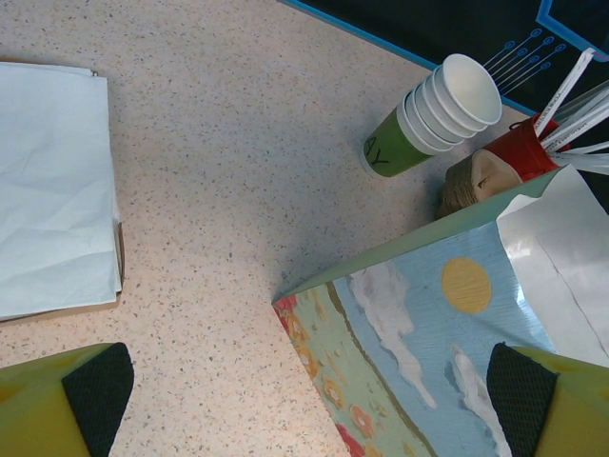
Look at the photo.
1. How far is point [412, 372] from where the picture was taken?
0.25 m
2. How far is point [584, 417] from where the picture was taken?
0.06 m
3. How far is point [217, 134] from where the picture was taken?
0.43 m
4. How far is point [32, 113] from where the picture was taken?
0.29 m
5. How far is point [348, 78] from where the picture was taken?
0.57 m
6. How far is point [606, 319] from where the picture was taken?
0.27 m
